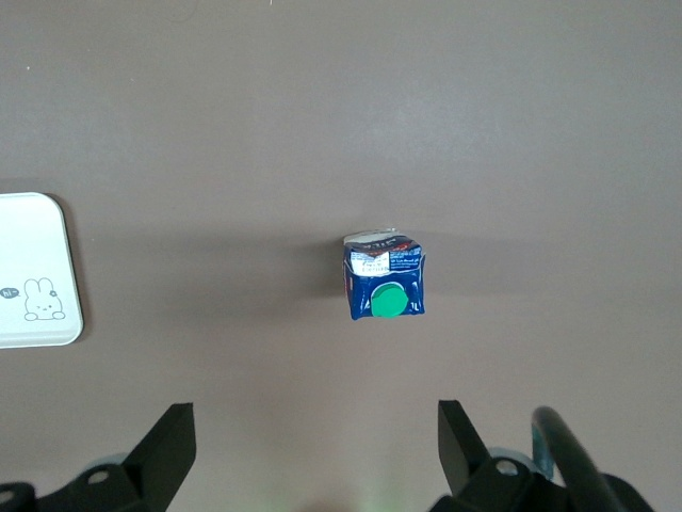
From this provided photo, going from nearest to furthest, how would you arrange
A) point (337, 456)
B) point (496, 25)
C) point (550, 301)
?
point (496, 25) → point (550, 301) → point (337, 456)

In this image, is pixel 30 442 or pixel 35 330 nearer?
pixel 35 330

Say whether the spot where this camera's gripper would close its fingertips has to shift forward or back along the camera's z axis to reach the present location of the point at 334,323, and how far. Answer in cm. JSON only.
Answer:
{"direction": "forward", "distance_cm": 43.2}

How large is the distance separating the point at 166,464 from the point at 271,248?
0.459m

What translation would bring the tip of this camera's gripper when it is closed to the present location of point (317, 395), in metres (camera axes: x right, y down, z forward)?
(-0.029, 0.147, 0.456)

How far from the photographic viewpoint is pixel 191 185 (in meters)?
0.559

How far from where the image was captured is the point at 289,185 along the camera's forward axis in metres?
0.557

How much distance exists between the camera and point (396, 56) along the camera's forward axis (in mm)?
521

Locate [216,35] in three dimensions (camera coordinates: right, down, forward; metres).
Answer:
(-0.161, -0.282, 0.520)

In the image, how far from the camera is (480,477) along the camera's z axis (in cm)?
10.5

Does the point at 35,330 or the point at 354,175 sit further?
the point at 35,330

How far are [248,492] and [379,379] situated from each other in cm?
28.8

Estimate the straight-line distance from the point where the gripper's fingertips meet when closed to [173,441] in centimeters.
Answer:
5.5

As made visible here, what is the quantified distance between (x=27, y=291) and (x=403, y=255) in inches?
21.89

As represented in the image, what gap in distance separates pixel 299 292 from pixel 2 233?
422 mm

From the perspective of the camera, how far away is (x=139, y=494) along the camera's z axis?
0.354ft

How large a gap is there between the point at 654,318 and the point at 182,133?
0.707m

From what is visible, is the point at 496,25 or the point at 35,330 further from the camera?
the point at 35,330

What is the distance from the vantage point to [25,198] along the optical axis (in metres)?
0.559

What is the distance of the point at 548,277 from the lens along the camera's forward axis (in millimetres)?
576

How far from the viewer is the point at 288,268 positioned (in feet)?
1.903

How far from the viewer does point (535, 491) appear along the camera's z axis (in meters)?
0.103

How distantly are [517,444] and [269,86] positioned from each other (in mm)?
633

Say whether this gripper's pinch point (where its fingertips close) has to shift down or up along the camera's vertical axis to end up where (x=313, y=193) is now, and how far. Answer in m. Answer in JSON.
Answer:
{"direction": "up", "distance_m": 0.146}

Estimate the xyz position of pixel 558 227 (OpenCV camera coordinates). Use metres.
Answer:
(0.295, -0.041, 0.561)

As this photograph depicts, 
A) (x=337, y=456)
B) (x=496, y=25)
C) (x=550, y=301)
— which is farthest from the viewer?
(x=337, y=456)

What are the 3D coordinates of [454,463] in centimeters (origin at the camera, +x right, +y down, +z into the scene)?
(3.5, 6.5, 13.0)
